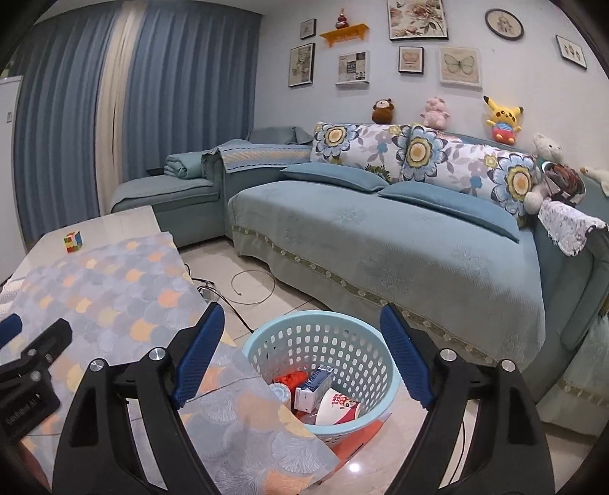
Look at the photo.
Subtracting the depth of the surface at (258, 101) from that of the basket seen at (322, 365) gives -178 centimeters.
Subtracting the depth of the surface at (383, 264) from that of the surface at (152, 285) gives -29 centimeters.
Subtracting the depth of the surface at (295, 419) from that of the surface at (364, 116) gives 128 centimeters.
